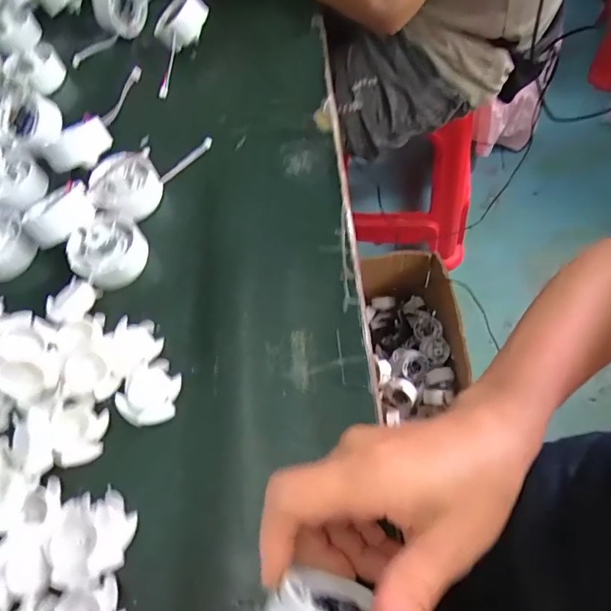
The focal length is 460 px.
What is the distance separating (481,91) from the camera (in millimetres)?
726

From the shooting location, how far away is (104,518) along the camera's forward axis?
272 millimetres

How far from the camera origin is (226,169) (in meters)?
0.447

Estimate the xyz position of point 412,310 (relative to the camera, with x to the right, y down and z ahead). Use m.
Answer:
(0.238, 0.012, 1.025)

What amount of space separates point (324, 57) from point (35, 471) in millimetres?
433

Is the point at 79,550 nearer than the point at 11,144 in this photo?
Yes

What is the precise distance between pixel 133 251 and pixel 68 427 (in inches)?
5.45

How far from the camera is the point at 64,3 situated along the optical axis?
0.545m

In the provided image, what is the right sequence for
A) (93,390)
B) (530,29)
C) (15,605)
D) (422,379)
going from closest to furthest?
(15,605) → (93,390) → (530,29) → (422,379)

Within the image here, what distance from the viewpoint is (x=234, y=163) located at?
1.454 feet

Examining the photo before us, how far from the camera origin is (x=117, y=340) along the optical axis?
1.092 ft

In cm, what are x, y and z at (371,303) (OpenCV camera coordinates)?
(14.4, -0.5, 99.9)

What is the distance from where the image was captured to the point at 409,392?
0.838 meters

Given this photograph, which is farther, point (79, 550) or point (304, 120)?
point (304, 120)

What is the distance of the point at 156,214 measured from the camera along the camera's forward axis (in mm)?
399

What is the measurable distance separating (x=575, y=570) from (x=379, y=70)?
2.196 ft

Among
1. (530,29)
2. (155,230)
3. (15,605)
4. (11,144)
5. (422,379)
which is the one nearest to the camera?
(15,605)

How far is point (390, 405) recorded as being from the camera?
34.21 inches

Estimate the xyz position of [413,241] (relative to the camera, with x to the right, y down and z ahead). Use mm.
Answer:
(248, -147, 1055)

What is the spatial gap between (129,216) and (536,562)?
17.07 inches

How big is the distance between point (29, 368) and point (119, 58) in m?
0.395

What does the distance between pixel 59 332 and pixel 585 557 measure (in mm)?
440

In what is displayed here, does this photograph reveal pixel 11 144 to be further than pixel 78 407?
Yes
